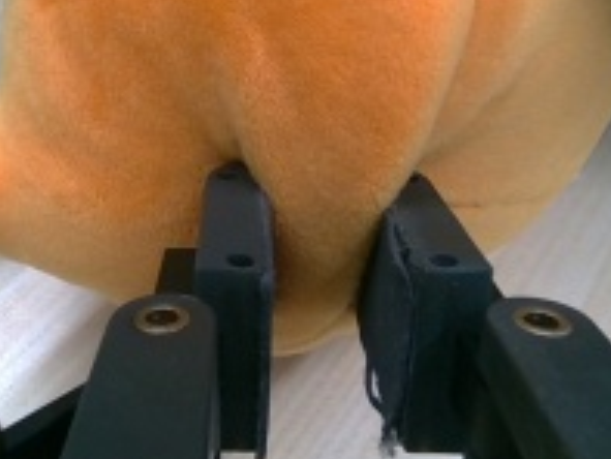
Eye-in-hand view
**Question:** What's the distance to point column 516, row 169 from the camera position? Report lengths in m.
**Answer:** 0.129 meters

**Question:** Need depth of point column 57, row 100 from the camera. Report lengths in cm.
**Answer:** 9.5 centimeters

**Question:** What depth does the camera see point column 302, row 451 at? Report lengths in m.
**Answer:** 0.156 meters

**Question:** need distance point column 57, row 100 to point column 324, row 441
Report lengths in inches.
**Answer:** 3.9 inches

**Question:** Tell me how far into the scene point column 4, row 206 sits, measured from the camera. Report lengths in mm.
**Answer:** 109 millimeters

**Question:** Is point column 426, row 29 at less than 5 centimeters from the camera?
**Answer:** no

